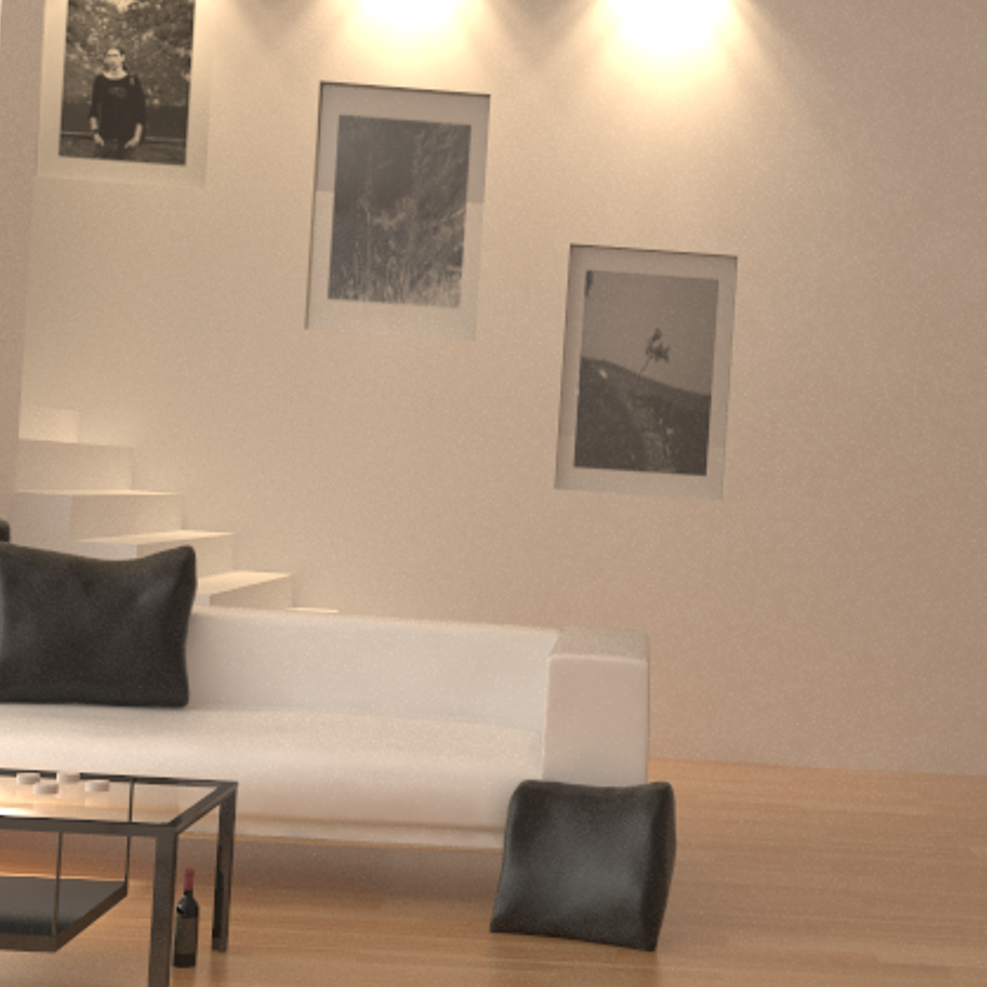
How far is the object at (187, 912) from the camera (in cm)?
505.6
